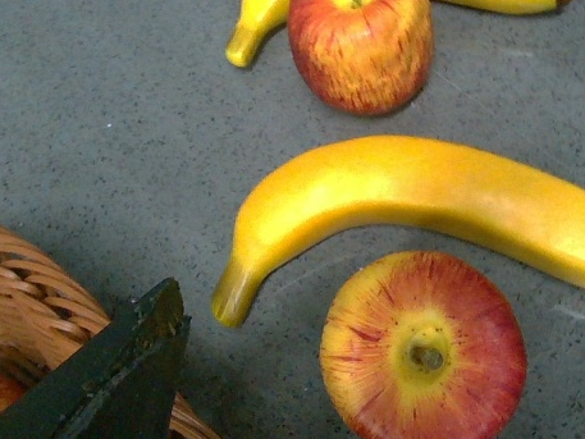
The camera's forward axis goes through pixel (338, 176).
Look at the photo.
What would the camera-frame (x right, y down, z forward) coordinates of the banana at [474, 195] be, in millimetres, if you shifted the origin to the gripper's fingertips?
[45, -14, 103]
Suppose the fingertips of the gripper sit at the origin. Along the camera axes, x right, y down, z forward, where is the apple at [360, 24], in millimetres?
[0, -86, 117]
